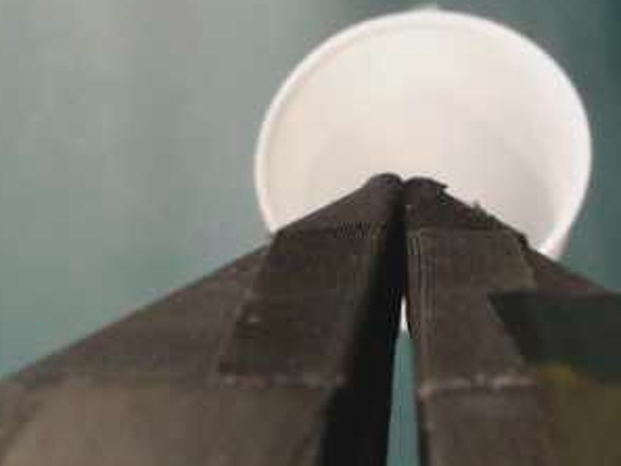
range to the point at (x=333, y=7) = 16.3 inches.
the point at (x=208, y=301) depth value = 3.4 inches.
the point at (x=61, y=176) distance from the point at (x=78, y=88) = 1.3 inches.
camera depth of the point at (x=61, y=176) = 16.0 inches.
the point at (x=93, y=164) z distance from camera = 16.0 inches.
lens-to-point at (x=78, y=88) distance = 16.6 inches.
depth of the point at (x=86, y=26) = 17.1 inches.
